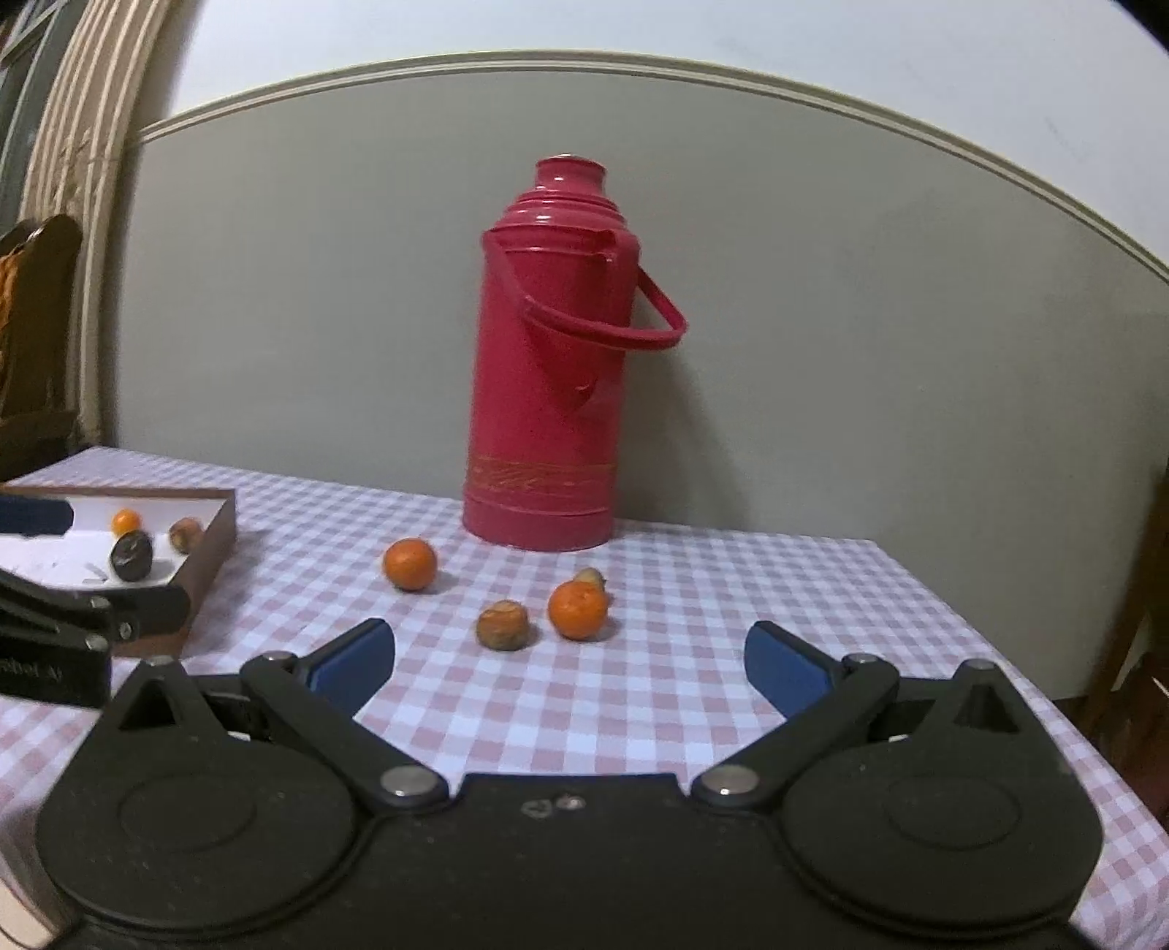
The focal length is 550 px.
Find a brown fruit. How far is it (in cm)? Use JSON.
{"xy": [501, 628], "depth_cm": 32.2}
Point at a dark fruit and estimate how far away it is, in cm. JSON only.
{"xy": [131, 559], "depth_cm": 30.5}
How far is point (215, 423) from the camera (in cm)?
65.6
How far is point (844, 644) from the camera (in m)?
0.358
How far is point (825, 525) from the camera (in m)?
0.613
